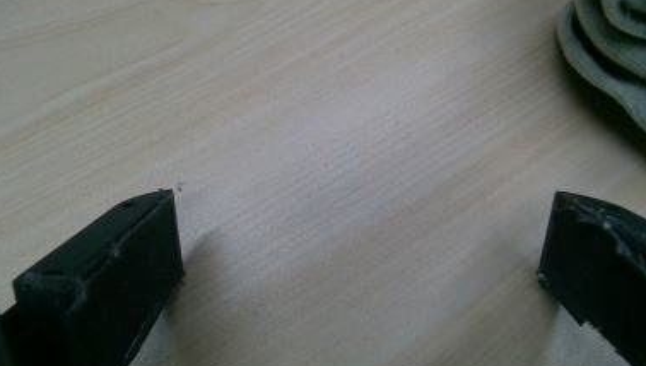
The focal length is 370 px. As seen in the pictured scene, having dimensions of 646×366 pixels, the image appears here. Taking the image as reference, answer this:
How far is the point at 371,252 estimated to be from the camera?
0.101 m

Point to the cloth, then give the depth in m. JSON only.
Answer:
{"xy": [638, 65], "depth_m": 0.098}

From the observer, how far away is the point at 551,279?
0.087 m

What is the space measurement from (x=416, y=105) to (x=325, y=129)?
0.031 m

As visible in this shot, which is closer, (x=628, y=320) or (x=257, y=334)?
(x=628, y=320)

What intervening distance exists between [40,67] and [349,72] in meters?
0.110

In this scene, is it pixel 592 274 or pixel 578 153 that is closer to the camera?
pixel 592 274

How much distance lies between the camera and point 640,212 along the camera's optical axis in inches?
4.08

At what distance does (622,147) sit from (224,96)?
0.419 feet

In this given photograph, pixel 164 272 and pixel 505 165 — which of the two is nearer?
pixel 164 272

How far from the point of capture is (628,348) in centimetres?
6.4

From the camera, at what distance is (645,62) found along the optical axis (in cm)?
9.7

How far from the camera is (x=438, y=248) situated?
10.0 centimetres

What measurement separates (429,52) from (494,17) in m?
0.032

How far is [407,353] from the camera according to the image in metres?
0.090

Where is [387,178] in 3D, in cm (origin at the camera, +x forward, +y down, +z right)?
(11.0, -0.1, 1.9)

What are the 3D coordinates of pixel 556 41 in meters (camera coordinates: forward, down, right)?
(0.134, -0.051, 0.085)

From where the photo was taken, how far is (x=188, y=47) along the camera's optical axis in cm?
13.5
